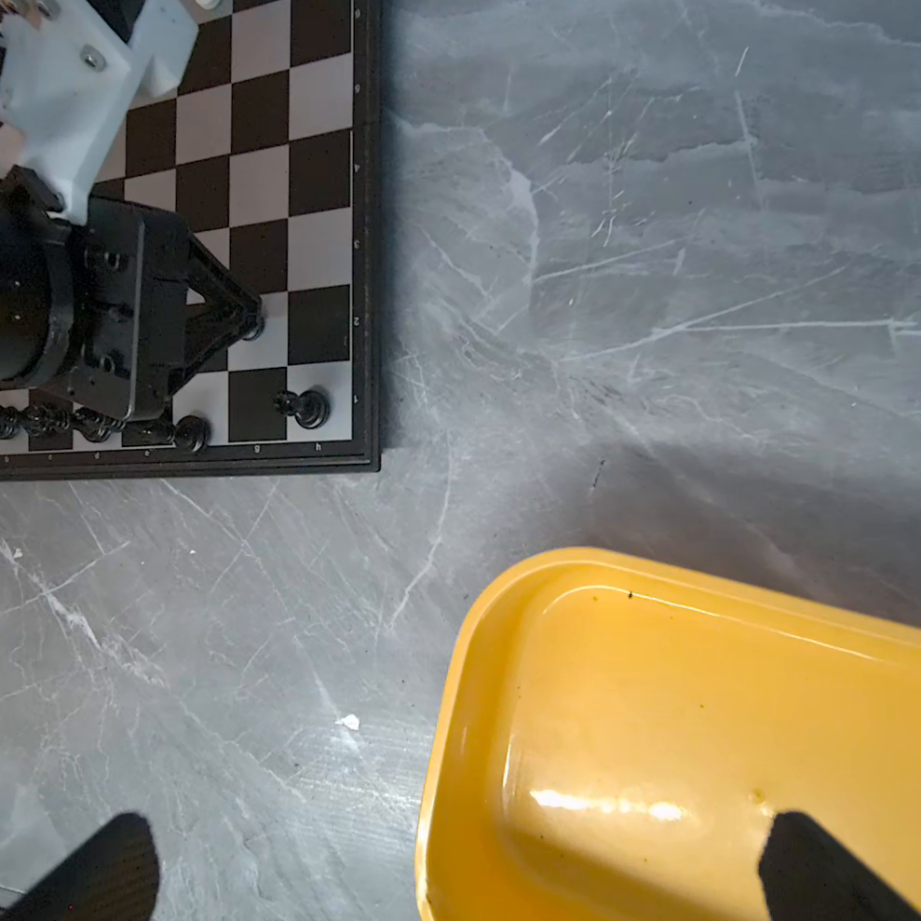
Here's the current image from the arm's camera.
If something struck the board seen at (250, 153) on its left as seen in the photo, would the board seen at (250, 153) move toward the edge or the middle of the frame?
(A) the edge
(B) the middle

B

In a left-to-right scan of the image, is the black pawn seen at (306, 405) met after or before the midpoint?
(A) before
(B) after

A

